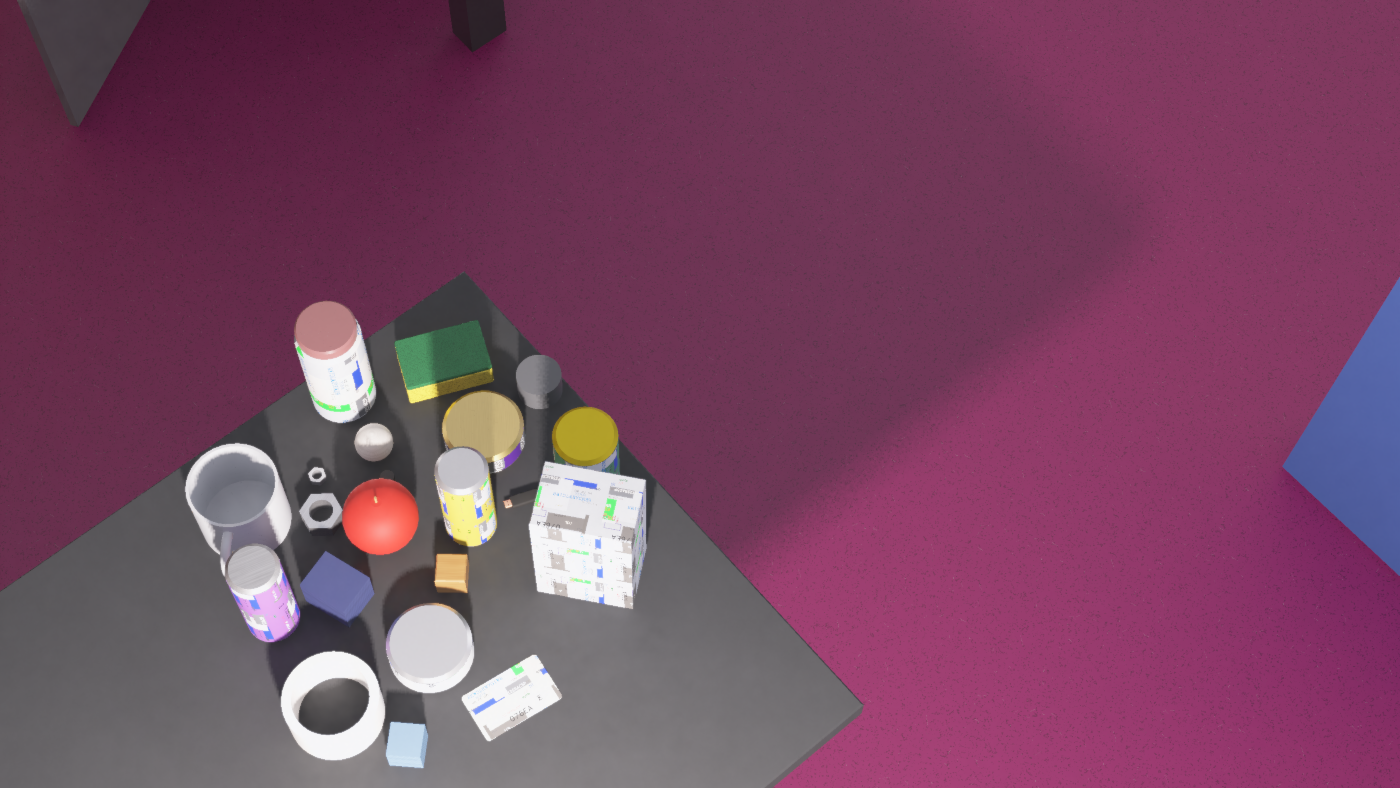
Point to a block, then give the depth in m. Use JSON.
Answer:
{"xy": [337, 589], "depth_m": 2.070}

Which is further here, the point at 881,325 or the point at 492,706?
the point at 881,325

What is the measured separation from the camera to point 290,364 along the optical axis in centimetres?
323.5

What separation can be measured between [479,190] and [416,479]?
1.288m

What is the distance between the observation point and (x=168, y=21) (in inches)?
139.19

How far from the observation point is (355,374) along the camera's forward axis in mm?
2125

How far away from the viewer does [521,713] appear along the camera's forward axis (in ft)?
6.752

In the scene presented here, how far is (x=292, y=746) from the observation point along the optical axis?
2039mm

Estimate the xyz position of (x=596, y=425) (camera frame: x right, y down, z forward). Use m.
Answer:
(-0.103, 0.031, 2.072)

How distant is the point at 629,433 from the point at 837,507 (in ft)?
1.111

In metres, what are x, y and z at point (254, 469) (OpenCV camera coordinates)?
(-0.459, 0.078, 2.140)

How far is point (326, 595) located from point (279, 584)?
8.2cm

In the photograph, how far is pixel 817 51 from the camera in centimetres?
353.3

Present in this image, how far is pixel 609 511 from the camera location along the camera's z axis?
6.490 ft

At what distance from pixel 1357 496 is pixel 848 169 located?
962 millimetres

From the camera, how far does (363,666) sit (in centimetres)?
202.8

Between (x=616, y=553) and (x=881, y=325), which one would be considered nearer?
(x=616, y=553)

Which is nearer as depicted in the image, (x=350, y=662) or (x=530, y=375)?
(x=350, y=662)
